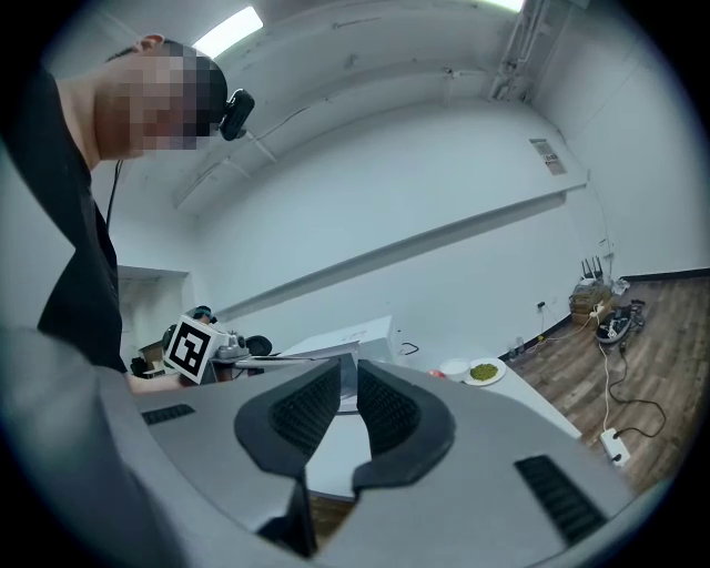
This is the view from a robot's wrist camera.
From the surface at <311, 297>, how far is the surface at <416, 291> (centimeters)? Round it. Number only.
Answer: 106
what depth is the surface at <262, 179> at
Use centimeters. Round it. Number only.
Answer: 180
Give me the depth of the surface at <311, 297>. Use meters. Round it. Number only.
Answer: 1.73
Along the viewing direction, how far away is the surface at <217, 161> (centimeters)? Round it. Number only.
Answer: 148
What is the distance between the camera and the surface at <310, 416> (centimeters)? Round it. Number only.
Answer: 7
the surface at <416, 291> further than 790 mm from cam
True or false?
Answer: True.
